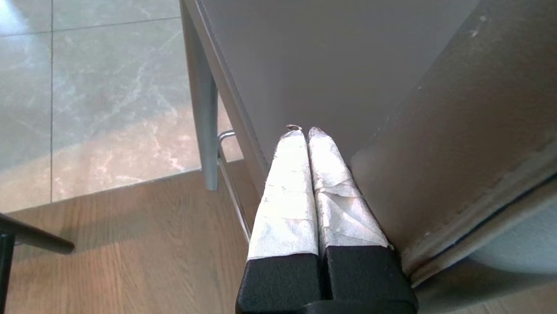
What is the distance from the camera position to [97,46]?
41.00 inches

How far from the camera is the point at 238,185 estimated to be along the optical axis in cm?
85.2

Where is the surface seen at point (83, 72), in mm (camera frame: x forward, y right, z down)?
(974, -570, -246)

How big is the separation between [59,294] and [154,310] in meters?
0.19

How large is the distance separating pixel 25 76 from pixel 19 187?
36.5cm

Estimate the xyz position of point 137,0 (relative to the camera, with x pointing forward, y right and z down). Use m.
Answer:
(1.201, -0.507, -0.560)

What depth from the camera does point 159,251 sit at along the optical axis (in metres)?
0.73

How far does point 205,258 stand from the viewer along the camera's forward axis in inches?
28.95

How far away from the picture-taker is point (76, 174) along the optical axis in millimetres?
794

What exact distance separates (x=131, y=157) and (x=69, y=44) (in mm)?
479

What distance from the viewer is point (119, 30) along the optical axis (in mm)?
1096

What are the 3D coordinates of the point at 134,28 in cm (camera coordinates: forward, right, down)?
(111.4, -48.0, -42.7)

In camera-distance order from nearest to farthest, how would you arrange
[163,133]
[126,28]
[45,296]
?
[45,296]
[163,133]
[126,28]

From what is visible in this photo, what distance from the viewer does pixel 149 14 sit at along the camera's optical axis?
116.7 cm

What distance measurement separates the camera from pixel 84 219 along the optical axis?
73.9 cm

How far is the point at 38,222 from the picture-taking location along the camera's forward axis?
0.72m

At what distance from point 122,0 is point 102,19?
0.407 feet

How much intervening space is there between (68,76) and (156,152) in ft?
1.23

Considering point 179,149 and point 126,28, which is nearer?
point 179,149

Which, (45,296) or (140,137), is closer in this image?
(45,296)

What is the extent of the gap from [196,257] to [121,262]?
155 mm

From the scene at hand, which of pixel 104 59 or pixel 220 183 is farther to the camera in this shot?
pixel 104 59

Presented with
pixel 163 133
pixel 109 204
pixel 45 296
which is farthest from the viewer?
pixel 163 133
